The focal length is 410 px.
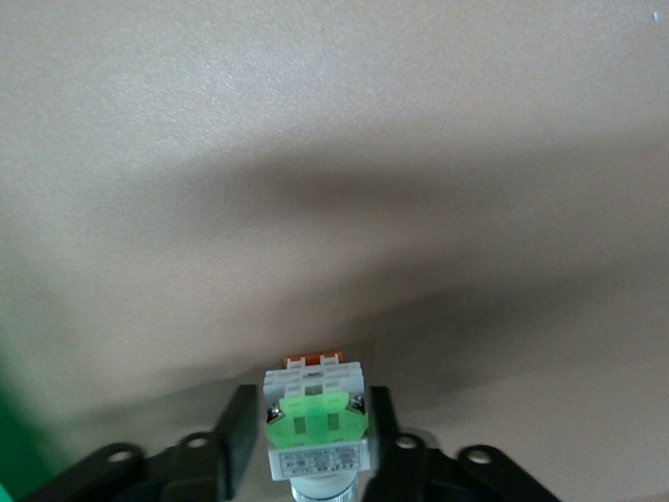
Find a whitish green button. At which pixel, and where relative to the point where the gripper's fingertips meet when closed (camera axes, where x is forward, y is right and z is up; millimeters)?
(314, 425), offset (-28, 2, 5)

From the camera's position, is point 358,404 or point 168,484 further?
point 358,404

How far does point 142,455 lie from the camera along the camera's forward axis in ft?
0.36

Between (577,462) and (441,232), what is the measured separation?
137 millimetres

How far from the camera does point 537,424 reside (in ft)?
0.60

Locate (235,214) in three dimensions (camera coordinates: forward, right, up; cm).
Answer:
(14.2, -3.6, 1.4)

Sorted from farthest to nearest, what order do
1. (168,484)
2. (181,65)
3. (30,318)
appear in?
(30,318), (181,65), (168,484)

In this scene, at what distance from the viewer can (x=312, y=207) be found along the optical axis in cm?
14.4

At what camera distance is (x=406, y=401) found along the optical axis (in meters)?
0.17

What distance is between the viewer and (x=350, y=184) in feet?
0.47

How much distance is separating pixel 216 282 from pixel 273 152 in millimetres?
52

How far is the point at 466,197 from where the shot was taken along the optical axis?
146 millimetres

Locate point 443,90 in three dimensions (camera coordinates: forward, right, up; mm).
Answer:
(134, 35, 55)

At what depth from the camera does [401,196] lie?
0.14 meters

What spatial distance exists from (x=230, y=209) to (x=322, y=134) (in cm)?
4.1

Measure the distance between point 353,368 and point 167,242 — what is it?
0.08m

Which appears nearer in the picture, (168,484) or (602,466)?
(168,484)

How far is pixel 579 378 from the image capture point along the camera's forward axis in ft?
0.57
